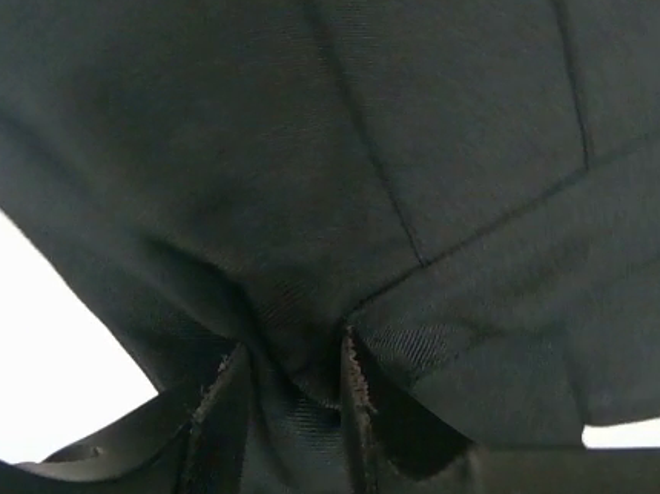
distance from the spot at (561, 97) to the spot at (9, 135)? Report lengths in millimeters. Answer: Just about 118 mm.
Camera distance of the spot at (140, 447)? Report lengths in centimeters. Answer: 7.5 cm or so.
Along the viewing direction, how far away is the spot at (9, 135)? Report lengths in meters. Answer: I'd estimate 0.114 m.
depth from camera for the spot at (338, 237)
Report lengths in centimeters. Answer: The camera is 13.3 cm from the spot at (338, 237).
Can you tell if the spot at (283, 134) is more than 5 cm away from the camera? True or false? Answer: True.
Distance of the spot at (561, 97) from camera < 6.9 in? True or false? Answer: True.
